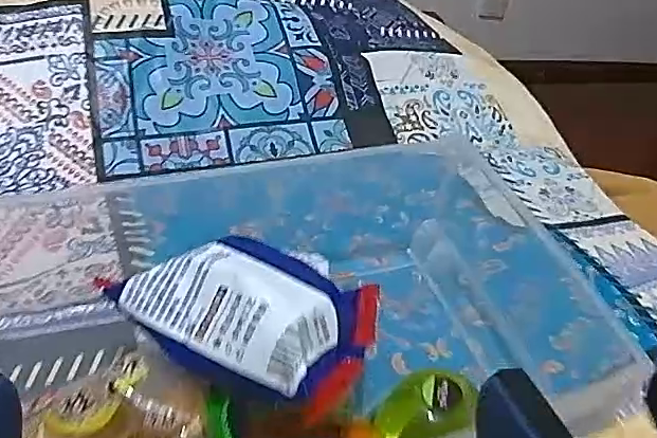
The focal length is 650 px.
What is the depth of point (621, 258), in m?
0.366
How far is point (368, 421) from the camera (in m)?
0.260
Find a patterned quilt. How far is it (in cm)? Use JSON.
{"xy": [230, 69], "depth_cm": 51.5}
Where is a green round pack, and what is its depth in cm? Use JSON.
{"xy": [420, 407], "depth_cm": 24.3}
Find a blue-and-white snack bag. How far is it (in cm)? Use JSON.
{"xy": [240, 312], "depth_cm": 22.8}
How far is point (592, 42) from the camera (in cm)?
183.2
